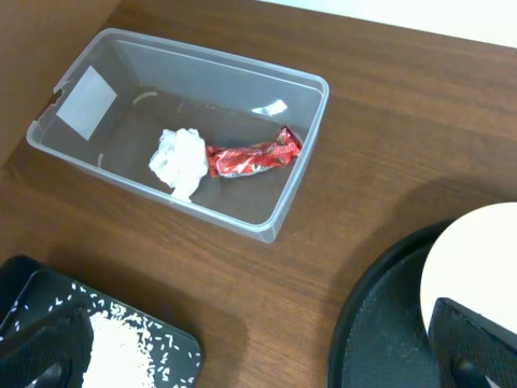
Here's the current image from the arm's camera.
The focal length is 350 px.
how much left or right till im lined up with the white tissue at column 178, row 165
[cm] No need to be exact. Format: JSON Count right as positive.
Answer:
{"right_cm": -11}
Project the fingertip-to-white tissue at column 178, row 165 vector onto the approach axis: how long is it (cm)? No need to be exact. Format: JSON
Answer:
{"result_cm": 33}
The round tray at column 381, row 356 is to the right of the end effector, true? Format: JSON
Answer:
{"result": true}
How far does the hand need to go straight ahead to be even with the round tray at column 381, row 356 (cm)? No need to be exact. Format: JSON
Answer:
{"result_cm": 17}
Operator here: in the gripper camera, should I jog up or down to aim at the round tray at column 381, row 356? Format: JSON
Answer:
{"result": "down"}
